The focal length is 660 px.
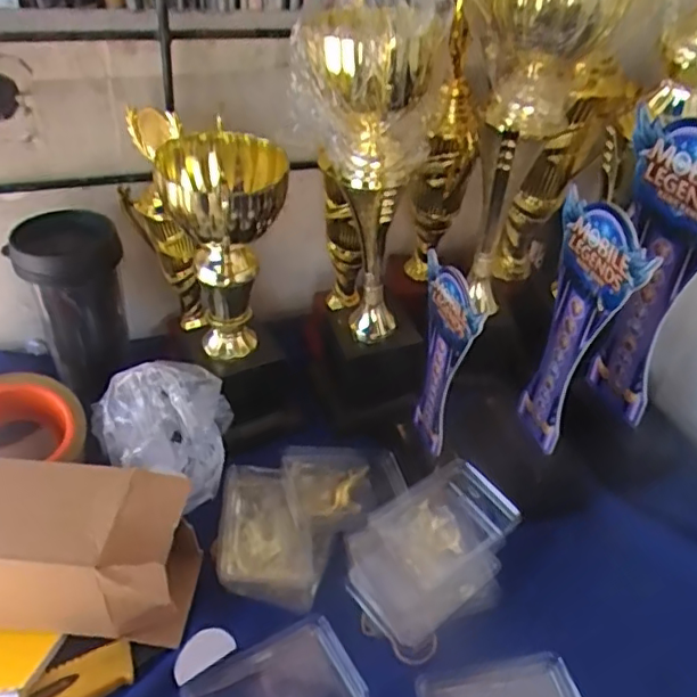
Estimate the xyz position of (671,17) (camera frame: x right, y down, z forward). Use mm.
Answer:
(222, -228, 452)

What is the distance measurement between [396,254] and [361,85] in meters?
0.352

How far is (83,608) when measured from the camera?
0.419 metres

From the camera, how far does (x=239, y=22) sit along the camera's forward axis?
1.907ft

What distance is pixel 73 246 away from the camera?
1.772ft

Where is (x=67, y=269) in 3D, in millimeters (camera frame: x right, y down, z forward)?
(-222, -63, 520)

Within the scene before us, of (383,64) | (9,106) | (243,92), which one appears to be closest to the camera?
(383,64)

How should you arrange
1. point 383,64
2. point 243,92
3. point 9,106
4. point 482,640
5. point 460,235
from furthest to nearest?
1. point 460,235
2. point 243,92
3. point 9,106
4. point 482,640
5. point 383,64

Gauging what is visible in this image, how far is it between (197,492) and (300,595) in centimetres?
10.9

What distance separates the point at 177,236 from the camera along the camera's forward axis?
1.896ft

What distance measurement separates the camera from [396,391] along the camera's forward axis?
62.3cm

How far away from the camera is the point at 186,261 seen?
23.60 inches

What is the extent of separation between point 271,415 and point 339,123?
269 millimetres

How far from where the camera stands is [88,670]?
421 mm

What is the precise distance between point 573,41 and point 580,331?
205mm

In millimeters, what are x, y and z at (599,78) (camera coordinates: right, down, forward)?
(216, -233, 567)

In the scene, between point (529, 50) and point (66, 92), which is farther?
point (66, 92)

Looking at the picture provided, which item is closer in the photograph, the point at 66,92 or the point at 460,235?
the point at 66,92

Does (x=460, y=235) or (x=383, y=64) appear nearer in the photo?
(x=383, y=64)

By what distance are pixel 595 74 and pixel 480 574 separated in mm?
425

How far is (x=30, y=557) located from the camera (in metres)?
0.393

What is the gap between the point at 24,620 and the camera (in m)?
0.435

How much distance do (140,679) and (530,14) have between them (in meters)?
0.518
